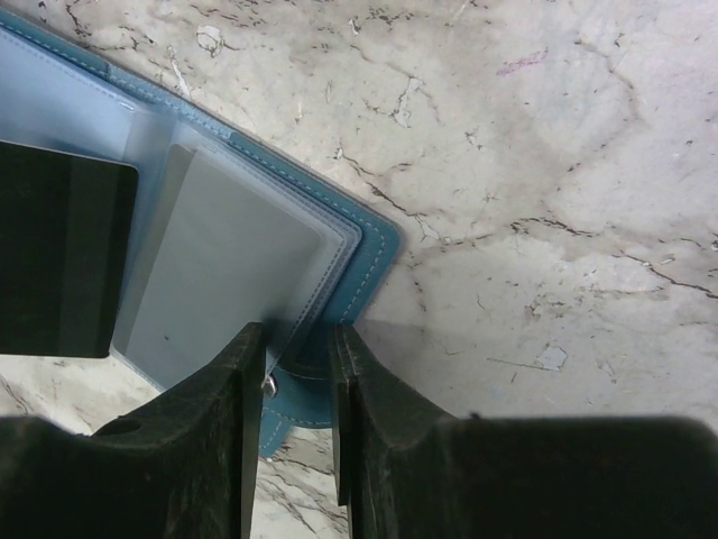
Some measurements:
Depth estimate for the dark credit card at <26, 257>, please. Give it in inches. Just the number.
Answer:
5.8
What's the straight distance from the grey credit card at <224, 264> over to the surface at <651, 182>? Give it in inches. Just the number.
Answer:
4.5
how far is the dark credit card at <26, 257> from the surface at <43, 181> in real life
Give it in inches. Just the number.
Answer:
1.1
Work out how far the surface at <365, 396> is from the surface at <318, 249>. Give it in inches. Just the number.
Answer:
2.4
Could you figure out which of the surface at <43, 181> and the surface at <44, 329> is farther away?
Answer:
surface at <44, 329>
